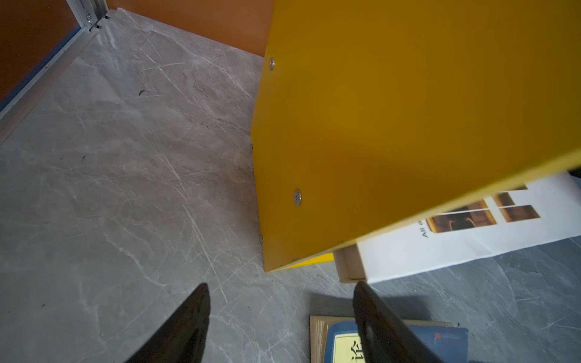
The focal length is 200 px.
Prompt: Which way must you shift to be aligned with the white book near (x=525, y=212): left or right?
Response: Right

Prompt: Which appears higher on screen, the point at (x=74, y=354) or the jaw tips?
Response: The jaw tips

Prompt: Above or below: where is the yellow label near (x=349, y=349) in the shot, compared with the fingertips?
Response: Below

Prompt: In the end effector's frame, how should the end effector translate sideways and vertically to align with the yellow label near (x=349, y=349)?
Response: Right by 7.2 cm, down by 15.8 cm

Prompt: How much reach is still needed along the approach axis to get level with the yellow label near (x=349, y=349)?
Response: About 5.3 cm

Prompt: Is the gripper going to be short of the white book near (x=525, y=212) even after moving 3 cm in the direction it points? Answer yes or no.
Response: Yes

